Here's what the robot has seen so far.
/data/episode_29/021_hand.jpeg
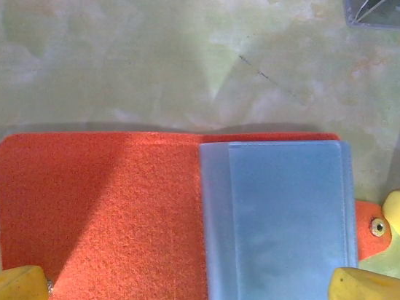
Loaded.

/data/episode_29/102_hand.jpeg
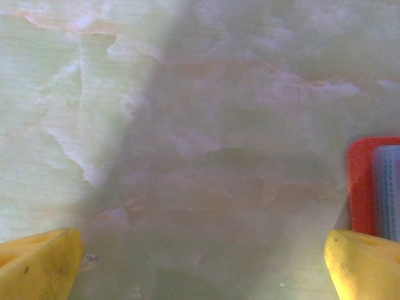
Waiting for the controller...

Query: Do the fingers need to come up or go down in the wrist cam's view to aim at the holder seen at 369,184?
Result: In the picture, up.
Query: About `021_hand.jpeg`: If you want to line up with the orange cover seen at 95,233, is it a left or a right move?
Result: Confirmed: left.
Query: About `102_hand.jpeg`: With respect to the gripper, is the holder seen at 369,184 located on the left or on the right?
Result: From what I can see, right.
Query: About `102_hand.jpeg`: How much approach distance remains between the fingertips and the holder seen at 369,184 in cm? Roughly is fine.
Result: 1 centimeter along the approach axis.
